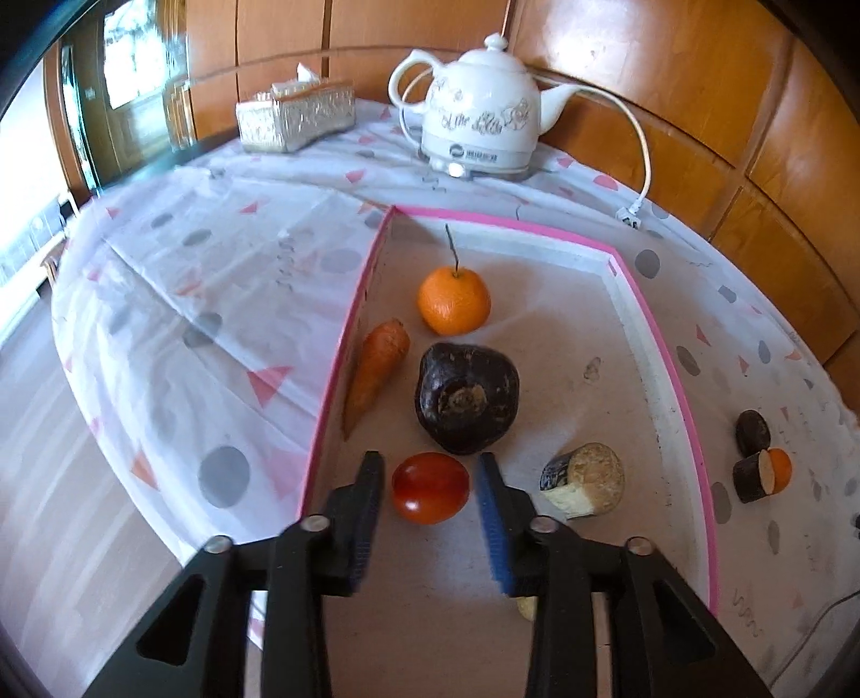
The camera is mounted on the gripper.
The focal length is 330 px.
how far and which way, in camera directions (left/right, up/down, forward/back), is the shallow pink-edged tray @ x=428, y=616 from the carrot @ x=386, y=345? right 0.8 inches, down 4.4 inches, back 2.0 inches
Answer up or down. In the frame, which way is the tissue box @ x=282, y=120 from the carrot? up
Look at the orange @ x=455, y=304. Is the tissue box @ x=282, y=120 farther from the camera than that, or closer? farther
